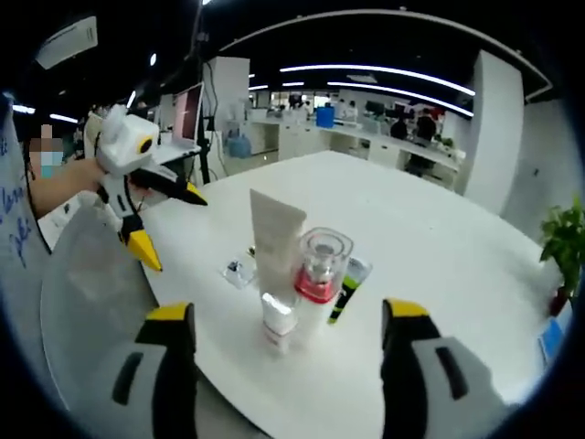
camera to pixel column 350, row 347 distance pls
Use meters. approximately 0.204 meters
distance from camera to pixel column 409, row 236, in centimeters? approximately 41.6 centimeters
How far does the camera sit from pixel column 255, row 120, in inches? approximately 130.6 inches
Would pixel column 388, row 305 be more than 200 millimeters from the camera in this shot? no
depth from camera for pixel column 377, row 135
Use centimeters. approximately 256.2 centimeters
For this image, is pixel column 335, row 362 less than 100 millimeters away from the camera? no
